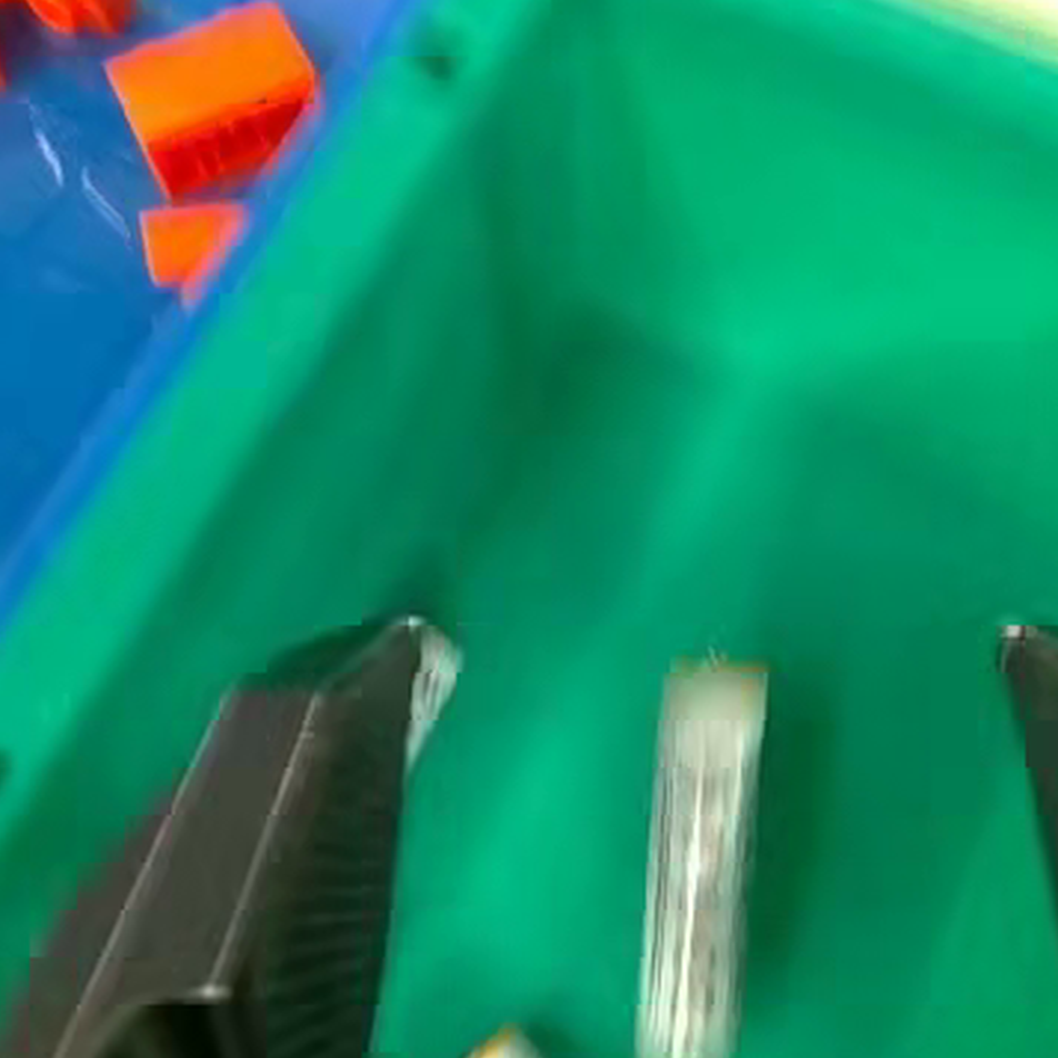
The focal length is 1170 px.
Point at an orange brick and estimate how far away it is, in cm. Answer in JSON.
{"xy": [211, 96], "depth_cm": 20.3}
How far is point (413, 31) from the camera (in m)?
0.129
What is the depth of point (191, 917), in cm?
6.2
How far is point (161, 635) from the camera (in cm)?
11.2
